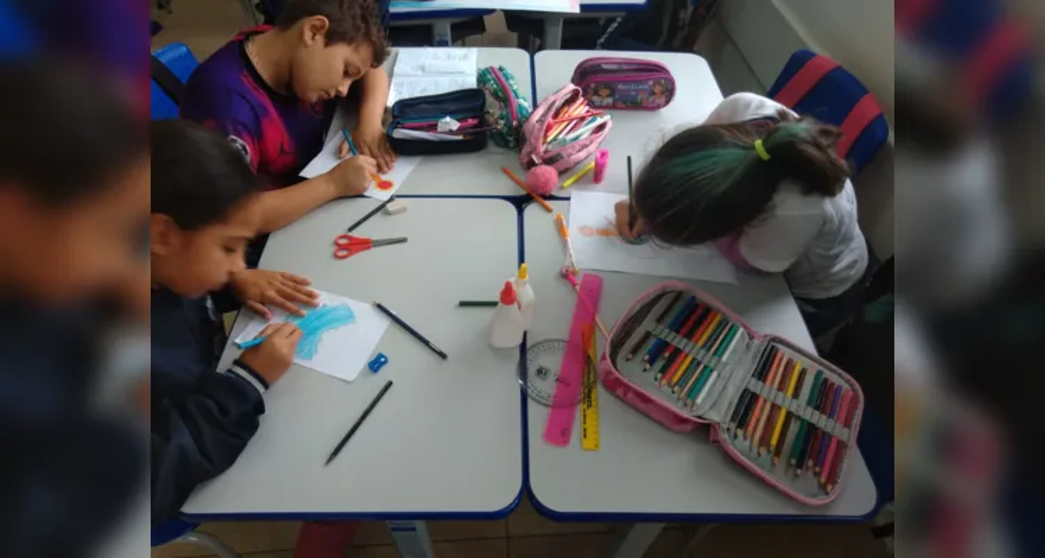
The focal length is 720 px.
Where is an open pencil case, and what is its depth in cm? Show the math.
Pixel: (735, 388)
Edge pixels: (618, 321), (850, 455)
Span in the image = sqrt((850 - 618)^2 + (455 - 321)^2) = 268 px
Physical span ≈ 42.5 cm
Distance = focal length * physical span / span in the image = 720 * 42.5 / 268 = 114.2 cm
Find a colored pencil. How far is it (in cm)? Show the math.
Pixel: (841, 447)
Edge pixels: (829, 491), (855, 395)
Span in the image = sqrt((855 - 829)^2 + (491 - 395)^2) = 99 px
Physical span ≈ 15.0 cm
Distance = focal length * physical span / span in the image = 720 * 15.0 / 99 = 109.1 cm
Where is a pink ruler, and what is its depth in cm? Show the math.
Pixel: (572, 364)
Edge pixels: (555, 444), (593, 274)
Span in the image = sqrt((593 - 555)^2 + (444 - 274)^2) = 174 px
Physical span ≈ 28.7 cm
Distance = focal length * physical span / span in the image = 720 * 28.7 / 174 = 118.8 cm
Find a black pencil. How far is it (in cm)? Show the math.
Pixel: (357, 423)
Edge pixels: (324, 466), (391, 381)
Span in the image = sqrt((391 - 324)^2 + (466 - 381)^2) = 108 px
Physical span ≈ 16.8 cm
Distance = focal length * physical span / span in the image = 720 * 16.8 / 108 = 112.0 cm
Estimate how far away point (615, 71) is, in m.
1.757
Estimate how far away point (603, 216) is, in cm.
148.6
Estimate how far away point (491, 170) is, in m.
1.594
